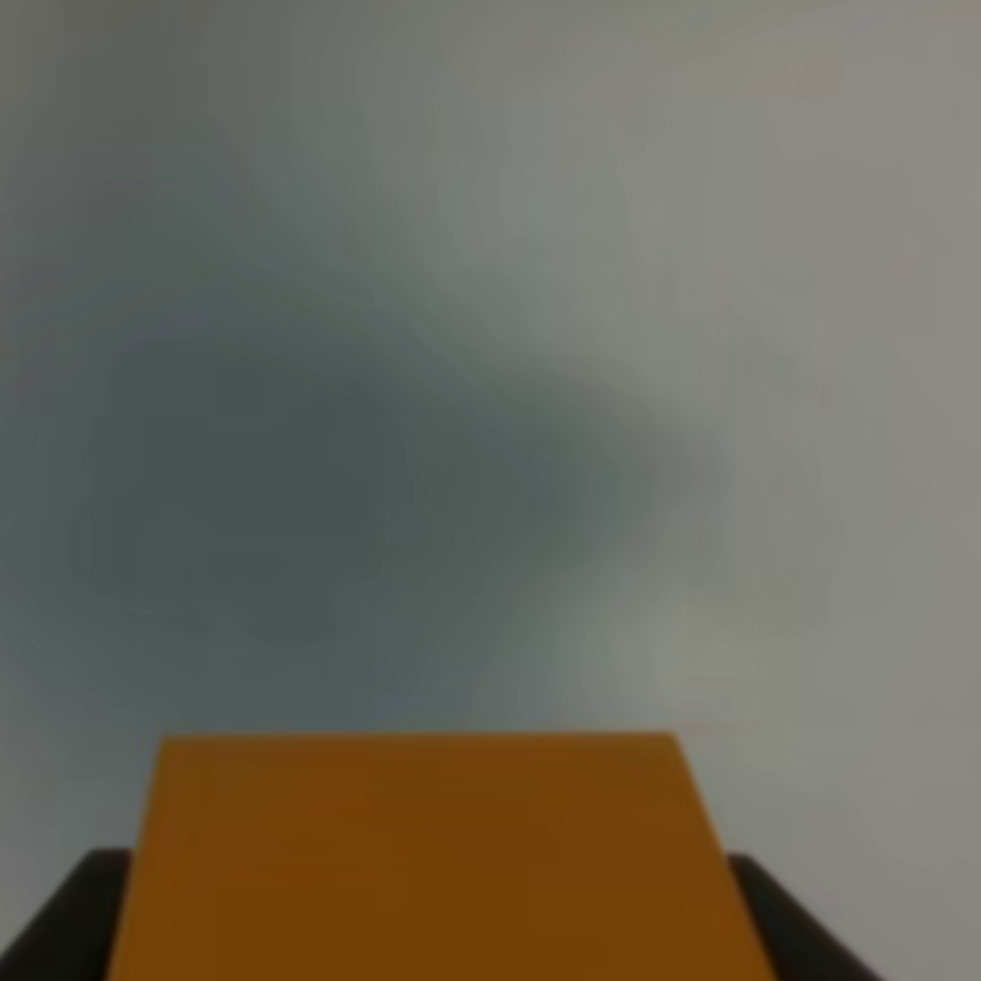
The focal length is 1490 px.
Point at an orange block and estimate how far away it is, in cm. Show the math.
Position in the image: (478, 928)
Edges: (121, 929), (751, 929)
Size in pixels = 751 - 121 = 630 px
Actual size ≈ 3.9 cm
Depth = focal length × actual size / size in pixels = 1490 × 3.9 / 630 = 9.2 cm
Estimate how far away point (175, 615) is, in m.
0.213
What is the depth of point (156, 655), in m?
0.214
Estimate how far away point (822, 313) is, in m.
0.204
